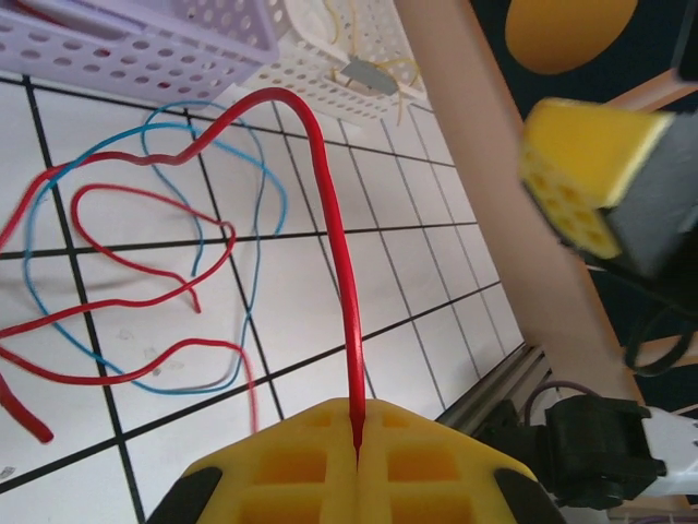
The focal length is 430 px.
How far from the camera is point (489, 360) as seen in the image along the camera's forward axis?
1.817ft

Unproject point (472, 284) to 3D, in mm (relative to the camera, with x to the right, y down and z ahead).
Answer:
(175, 28, 599)

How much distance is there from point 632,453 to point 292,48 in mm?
429

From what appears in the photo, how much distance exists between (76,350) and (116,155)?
0.120 m

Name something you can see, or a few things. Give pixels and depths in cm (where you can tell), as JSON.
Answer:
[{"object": "blue cable", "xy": [283, 197]}, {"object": "wooden wall", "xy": [491, 165], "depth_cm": 73.4}]

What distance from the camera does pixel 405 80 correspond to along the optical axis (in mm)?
483

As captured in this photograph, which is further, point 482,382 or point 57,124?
point 482,382

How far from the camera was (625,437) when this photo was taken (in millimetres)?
362

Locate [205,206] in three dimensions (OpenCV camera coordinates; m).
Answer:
(-0.099, -0.040, 0.302)

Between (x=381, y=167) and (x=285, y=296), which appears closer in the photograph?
(x=285, y=296)

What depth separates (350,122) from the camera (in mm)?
493

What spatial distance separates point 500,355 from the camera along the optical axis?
1.925ft

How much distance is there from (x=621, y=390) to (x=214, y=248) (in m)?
0.664

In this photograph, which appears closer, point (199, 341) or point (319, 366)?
point (199, 341)

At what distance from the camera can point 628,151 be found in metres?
0.135

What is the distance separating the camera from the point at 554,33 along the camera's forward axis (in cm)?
65.9

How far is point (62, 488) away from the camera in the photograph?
0.190 metres

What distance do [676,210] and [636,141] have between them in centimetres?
3.2
